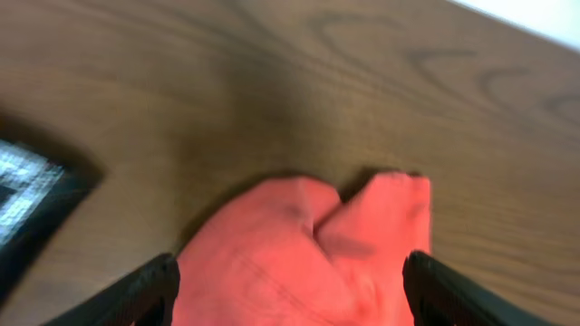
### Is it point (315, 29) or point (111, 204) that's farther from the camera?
Point (315, 29)

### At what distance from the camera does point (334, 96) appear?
26.3 centimetres

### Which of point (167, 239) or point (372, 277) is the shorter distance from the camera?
Point (167, 239)

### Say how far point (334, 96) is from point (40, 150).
22.0 centimetres

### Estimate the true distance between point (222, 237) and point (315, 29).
20.4 centimetres

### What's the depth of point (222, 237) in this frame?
20.0 centimetres

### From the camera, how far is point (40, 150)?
18.6 centimetres

